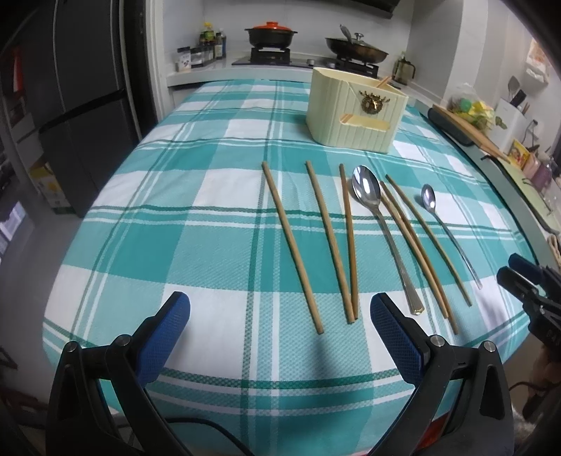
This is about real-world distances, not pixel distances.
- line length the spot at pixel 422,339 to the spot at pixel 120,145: 43.9 inches
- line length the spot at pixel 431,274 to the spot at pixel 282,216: 7.0 inches
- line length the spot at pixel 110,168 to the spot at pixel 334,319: 46.5 inches
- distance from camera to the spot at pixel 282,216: 9.1 inches
